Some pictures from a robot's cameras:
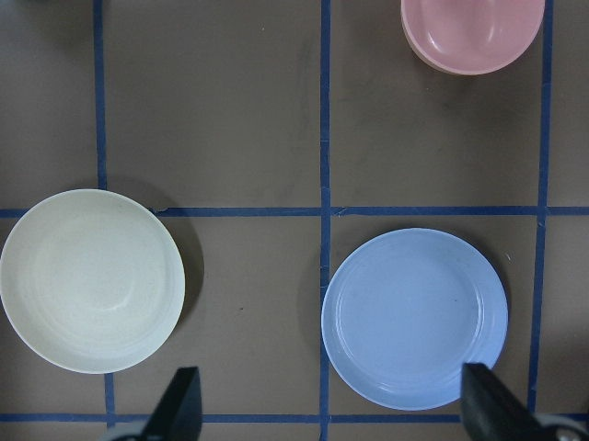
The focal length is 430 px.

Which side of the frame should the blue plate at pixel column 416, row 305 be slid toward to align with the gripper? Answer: left
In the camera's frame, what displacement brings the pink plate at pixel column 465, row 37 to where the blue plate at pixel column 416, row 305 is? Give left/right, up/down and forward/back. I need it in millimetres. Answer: left: 44, down: 291, forward: 27
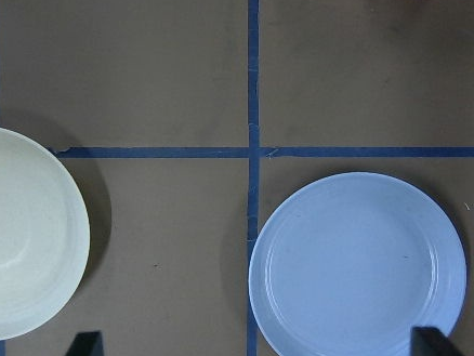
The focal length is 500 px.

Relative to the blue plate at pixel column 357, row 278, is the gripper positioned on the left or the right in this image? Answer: left
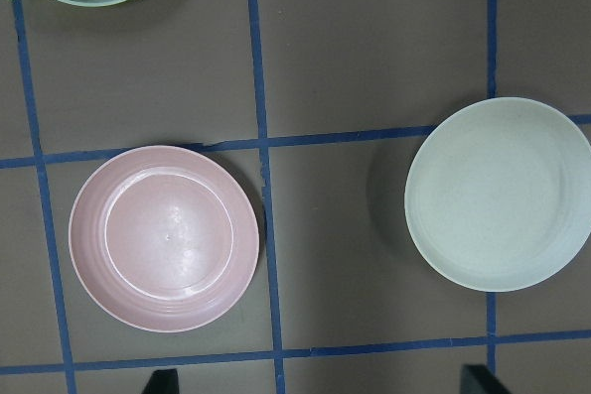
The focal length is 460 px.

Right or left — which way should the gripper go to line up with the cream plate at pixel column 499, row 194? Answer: right
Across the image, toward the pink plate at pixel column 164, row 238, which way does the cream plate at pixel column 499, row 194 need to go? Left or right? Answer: left
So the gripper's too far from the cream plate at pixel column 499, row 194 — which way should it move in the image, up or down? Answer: up
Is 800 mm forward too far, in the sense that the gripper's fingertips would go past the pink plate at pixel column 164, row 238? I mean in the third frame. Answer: Yes.
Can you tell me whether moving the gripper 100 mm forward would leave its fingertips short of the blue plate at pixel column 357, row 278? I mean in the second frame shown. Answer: Yes.
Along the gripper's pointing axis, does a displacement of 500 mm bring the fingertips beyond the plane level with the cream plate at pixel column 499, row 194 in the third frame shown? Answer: Yes.
